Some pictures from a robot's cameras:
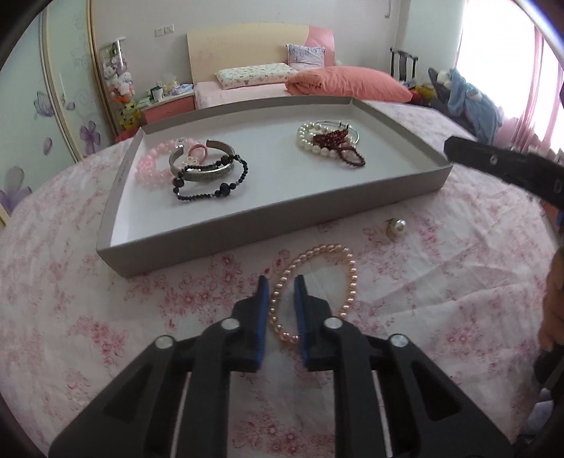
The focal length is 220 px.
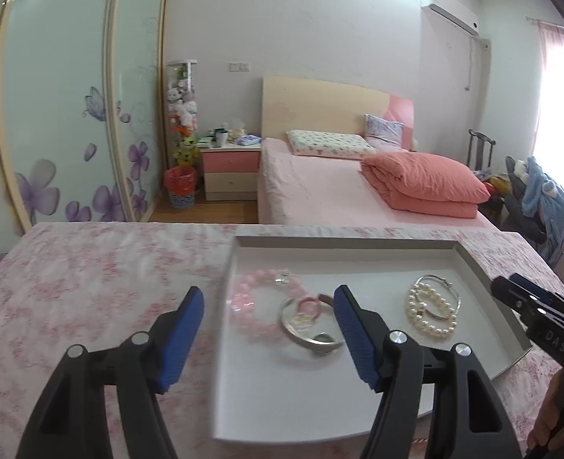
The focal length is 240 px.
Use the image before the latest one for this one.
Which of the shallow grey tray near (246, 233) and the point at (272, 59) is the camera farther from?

the point at (272, 59)

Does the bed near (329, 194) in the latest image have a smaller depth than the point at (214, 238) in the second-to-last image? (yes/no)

no

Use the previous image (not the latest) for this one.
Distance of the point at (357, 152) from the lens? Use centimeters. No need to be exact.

22 centimeters

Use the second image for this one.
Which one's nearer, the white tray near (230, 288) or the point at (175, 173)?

the white tray near (230, 288)

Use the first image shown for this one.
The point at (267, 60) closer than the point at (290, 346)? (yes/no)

no

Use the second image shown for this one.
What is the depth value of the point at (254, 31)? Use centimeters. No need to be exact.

152 centimeters

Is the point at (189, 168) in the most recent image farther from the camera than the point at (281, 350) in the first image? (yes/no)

yes

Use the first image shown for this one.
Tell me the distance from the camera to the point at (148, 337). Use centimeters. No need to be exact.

10 centimeters

